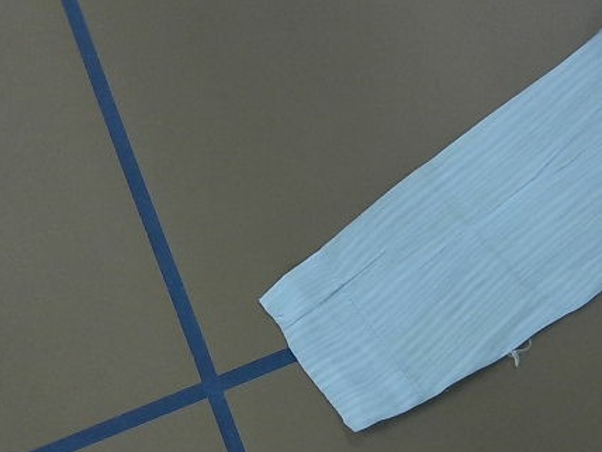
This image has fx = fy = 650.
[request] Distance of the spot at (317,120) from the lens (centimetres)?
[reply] 41.9
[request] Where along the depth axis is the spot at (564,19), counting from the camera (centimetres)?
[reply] 41.5
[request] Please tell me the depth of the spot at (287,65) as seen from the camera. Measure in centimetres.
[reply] 42.8
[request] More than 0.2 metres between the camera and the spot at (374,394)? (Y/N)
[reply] Y
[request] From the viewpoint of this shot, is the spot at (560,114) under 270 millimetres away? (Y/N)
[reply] N
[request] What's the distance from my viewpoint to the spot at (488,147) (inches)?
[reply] 15.9
